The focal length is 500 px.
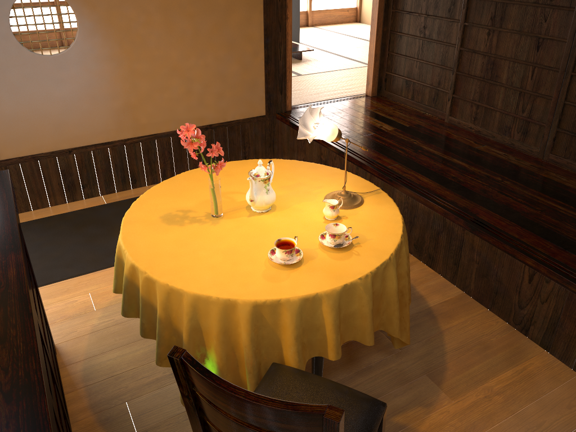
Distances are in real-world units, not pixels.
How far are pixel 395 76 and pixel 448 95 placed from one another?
2.21 feet

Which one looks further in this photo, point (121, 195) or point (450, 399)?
point (121, 195)

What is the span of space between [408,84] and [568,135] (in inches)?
65.4

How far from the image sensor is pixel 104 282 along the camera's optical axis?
3.03 metres

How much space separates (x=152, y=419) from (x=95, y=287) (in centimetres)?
108

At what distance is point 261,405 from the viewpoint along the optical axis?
1083 mm

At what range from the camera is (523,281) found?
8.35ft

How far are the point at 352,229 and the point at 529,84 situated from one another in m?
2.19

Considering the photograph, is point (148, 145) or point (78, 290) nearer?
point (78, 290)

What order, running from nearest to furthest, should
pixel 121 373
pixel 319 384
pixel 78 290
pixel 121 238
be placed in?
1. pixel 319 384
2. pixel 121 238
3. pixel 121 373
4. pixel 78 290

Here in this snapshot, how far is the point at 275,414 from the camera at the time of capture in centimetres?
109

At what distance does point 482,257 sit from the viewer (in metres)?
2.75

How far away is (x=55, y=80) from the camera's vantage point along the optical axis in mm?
3535

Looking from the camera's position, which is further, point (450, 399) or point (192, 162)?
point (192, 162)

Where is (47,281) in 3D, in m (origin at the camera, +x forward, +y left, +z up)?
(3.02, 1.46, -0.49)

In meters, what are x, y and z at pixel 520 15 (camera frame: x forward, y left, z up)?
(3.51, -1.63, 1.31)

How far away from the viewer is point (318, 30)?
8718mm

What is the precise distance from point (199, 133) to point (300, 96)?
297 cm

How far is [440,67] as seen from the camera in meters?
4.29

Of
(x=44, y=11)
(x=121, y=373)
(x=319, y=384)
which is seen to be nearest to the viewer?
(x=319, y=384)

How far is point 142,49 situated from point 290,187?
6.28 ft

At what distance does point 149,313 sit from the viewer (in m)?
2.02

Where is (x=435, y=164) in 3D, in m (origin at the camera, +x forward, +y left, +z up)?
(3.51, -1.04, 0.26)
